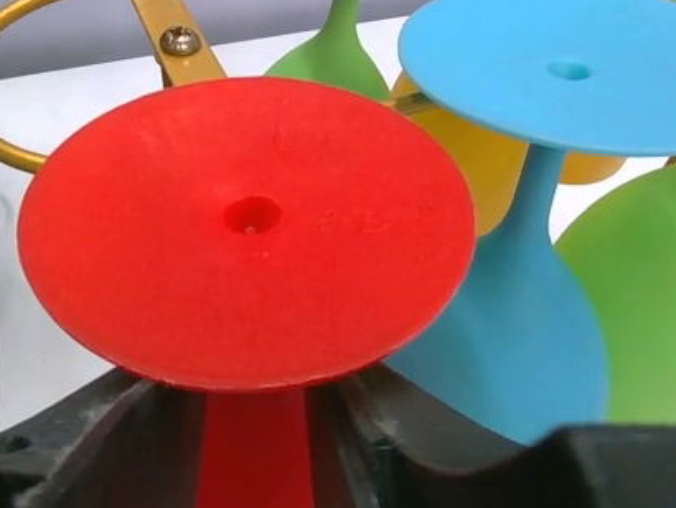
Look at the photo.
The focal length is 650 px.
Prompt: Compare the depth of pixel 497,314 and pixel 315,216. Which is farther?
Response: pixel 497,314

Prompt: How much farther away does pixel 625,342 sit than pixel 502,294?
Response: 4.4cm

Prompt: how far away is pixel 117,96 from the camera in this shot
Response: 63.4cm

Prompt: How far does pixel 150,381 lie from the point of view of this shot?
Response: 9.2cm

